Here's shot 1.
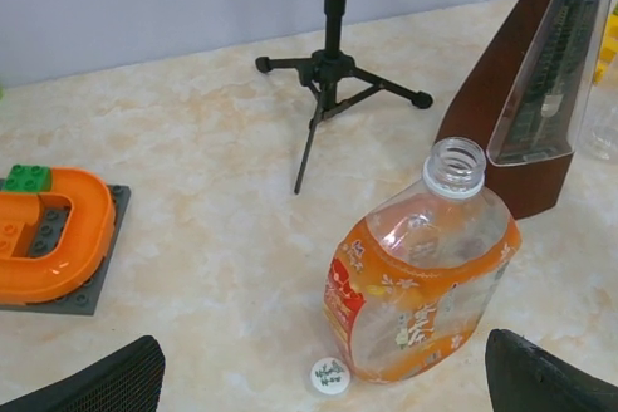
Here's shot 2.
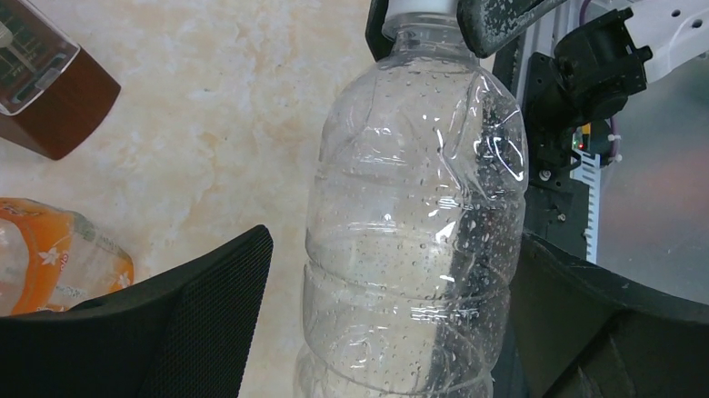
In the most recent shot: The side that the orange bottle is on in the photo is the left.
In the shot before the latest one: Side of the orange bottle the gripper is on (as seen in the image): left
